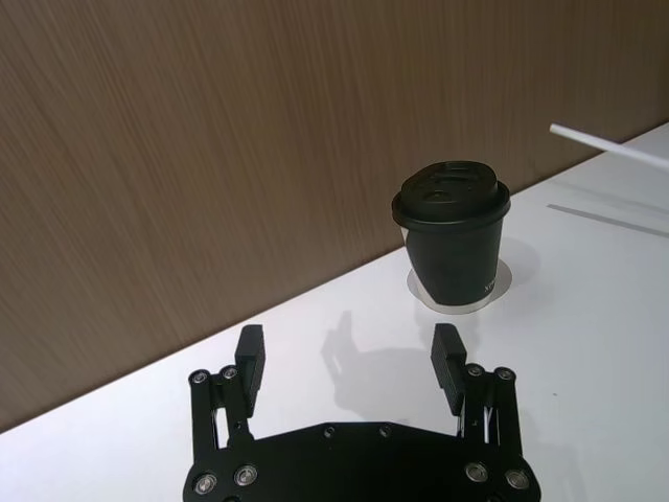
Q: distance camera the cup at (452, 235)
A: 0.294 m.
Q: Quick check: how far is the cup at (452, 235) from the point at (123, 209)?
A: 0.251 m.
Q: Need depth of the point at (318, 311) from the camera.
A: 0.392 m.
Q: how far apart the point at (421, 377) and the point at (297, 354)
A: 0.106 m.
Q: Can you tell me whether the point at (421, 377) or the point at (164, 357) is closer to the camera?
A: The point at (421, 377).
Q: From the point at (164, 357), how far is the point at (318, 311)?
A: 0.151 m.
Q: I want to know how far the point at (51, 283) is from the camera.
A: 0.317 m.
